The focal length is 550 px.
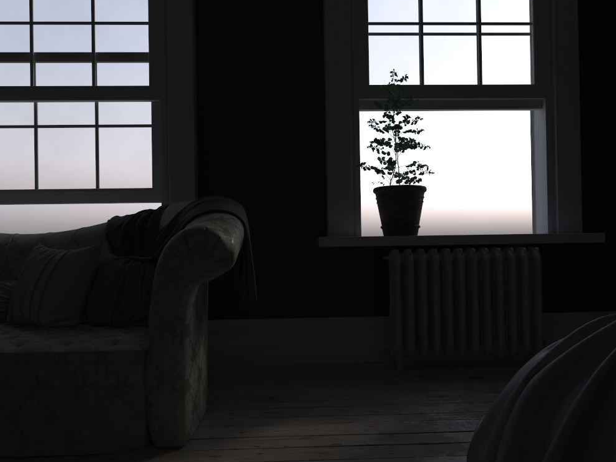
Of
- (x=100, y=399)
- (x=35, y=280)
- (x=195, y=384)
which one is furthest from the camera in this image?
(x=35, y=280)

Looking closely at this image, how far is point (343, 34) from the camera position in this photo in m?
3.96

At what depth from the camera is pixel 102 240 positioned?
10.9 ft

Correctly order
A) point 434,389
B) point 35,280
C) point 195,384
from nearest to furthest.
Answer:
1. point 195,384
2. point 35,280
3. point 434,389

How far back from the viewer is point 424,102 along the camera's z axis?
4057 mm

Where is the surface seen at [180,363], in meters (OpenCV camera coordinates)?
(-0.54, 0.56, 2.34)

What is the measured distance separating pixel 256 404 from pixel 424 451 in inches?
40.9

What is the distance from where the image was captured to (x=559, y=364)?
1474 mm

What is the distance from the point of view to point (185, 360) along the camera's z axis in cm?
235

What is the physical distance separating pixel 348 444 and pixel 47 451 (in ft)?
4.09

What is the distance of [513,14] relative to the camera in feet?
13.4

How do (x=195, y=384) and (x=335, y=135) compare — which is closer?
(x=195, y=384)

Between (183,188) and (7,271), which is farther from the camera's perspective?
(183,188)

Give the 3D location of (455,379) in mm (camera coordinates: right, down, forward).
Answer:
(932, 935, 3468)

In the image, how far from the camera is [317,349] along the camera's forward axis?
13.1 feet

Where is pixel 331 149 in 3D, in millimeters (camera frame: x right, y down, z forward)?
(164, -577, 3935)

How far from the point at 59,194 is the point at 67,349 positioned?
1.90 meters

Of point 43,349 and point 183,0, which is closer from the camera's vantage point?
point 43,349

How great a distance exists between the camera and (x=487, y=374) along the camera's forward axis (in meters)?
3.56

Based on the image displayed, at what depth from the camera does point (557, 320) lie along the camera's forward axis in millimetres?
4087

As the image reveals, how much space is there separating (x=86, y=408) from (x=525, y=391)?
1.75m

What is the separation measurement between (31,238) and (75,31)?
1.55m

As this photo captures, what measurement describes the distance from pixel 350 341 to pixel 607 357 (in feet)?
9.02
